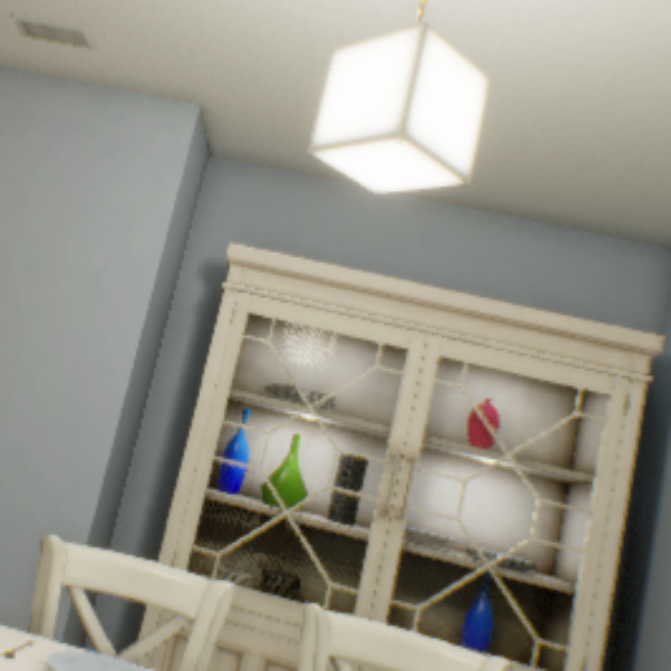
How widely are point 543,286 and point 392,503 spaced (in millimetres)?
1219

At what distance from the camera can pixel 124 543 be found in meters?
3.20

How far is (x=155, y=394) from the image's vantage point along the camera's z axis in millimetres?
3306

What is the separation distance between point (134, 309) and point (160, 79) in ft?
2.74

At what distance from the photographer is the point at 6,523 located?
8.79 ft

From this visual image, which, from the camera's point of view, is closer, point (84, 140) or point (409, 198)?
point (84, 140)

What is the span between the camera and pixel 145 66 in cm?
274

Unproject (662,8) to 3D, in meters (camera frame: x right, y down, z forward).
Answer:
(0.73, -0.76, 2.04)

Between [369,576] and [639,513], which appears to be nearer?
[369,576]

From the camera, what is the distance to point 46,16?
2490 mm

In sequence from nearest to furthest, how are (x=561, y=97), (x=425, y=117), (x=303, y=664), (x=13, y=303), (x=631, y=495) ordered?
(x=425, y=117)
(x=303, y=664)
(x=561, y=97)
(x=13, y=303)
(x=631, y=495)

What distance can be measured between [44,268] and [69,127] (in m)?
0.56

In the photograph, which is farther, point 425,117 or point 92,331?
point 92,331

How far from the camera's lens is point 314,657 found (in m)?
1.89

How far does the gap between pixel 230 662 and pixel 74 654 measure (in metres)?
1.19

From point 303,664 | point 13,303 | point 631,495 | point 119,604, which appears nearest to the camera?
point 303,664

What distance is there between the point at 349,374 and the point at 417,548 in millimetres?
745

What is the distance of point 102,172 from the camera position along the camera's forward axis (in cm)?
290

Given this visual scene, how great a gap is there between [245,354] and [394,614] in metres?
1.13

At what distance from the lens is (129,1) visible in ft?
7.64

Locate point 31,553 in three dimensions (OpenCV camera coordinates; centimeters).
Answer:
(-106, 76, 267)

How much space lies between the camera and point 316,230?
11.4 feet

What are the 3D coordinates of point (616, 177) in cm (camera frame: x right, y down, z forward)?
(93, -55, 301)
